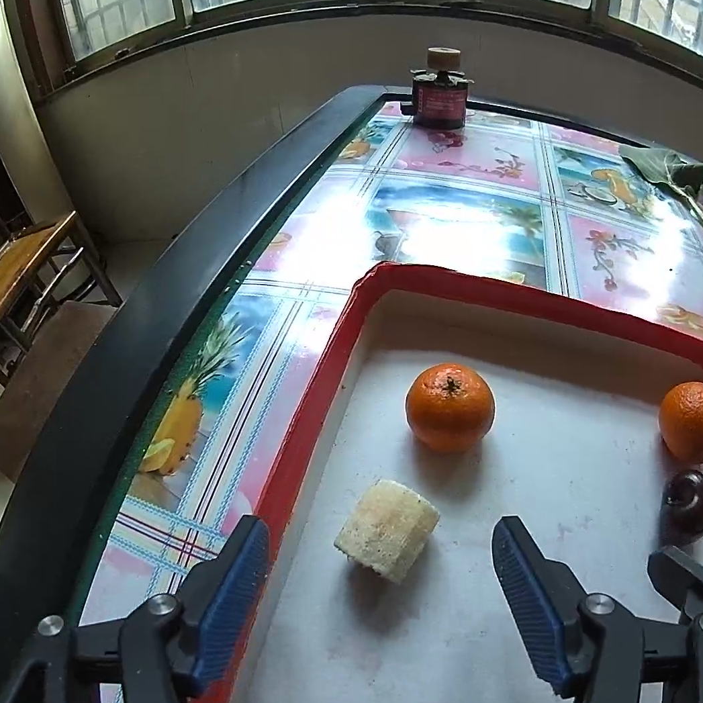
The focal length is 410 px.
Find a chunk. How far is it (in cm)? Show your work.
Position in the image: (387, 531)
Endpoints: (364, 567), (412, 490)
Size in pixels = √((412 - 364)² + (567 - 490)²) = 91 px
Actual size ≈ 2.9 cm
Distance from the camera = focal length · actual size / size in pixels = 410 · 2.9 / 91 = 13.1 cm
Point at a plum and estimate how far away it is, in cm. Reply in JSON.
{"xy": [688, 505], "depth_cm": 12.7}
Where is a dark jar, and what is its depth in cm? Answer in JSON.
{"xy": [440, 98], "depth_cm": 32.8}
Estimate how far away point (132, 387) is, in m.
0.18
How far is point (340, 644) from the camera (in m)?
0.13
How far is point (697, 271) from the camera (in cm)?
24.0
